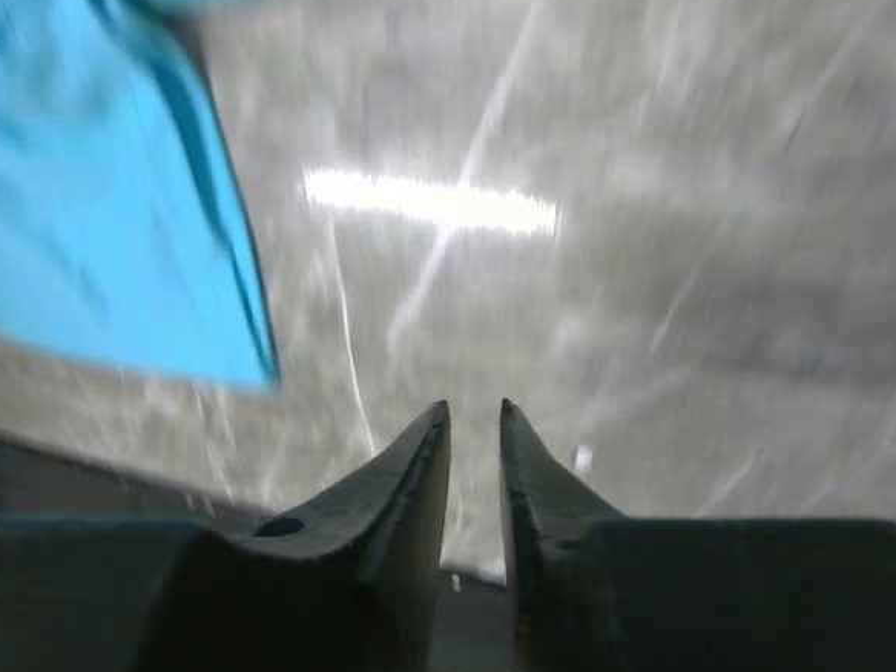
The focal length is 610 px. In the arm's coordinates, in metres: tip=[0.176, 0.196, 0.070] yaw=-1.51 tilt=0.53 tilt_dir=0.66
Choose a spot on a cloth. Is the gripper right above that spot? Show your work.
Cloth: pixel (125, 261)
Going straight down, the gripper lands at: (537, 323)
Offset right in the picture ≈ -0.173 m
Offset up in the picture ≈ 0.007 m
Picture right, in the arm's axes = (cos(yaw), sin(yaw)) = (cos(-1.51), sin(-1.51)) = (0.061, -0.998)
Picture up, in the arm's axes = (-sin(yaw), cos(yaw)) = (0.998, 0.061)
Move = offset right * picture right + offset up * picture up = -0.173 * (0.061, -0.998) + 0.007 * (0.998, 0.061) = (-0.004, 0.173) m
Goal = tip + move = (0.176, 0.196) + (-0.004, 0.173) = (0.172, 0.369) m
Length of the move = sqrt((-0.004)^2 + 0.173^2) = 0.173 m
Lined up (within 0.02 m)? 0.173 >= 0.02, so no
